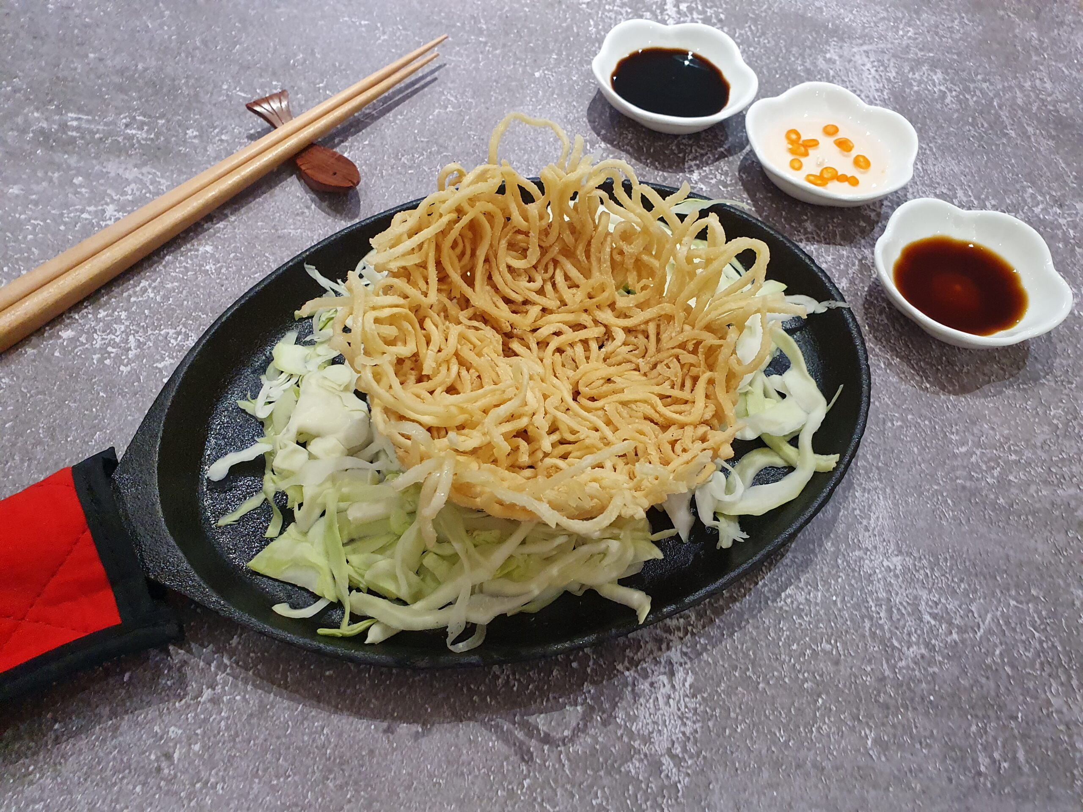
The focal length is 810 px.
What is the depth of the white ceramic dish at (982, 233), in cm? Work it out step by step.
Endpoints: (879, 280), (1064, 280)
Real size ≈ 7.3 cm
Size in the image = 1064 − 879 = 185 px
Depth = focal length × real size ÷ size in the image = 810 × 7.3 ÷ 185 = 32.0 cm
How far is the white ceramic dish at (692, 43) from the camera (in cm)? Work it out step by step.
Endpoints: (594, 74), (756, 74)
Real size ≈ 7.4 cm
Size in the image = 756 − 594 = 162 px
Depth = focal length × real size ÷ size in the image = 810 × 7.4 ÷ 162 = 37.0 cm
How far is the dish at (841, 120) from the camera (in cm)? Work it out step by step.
Endpoints: (750, 144), (918, 144)
Real size ≈ 7.4 cm
Size in the image = 918 − 750 = 168 px
Depth = focal length × real size ÷ size in the image = 810 × 7.4 ÷ 168 = 35.7 cm
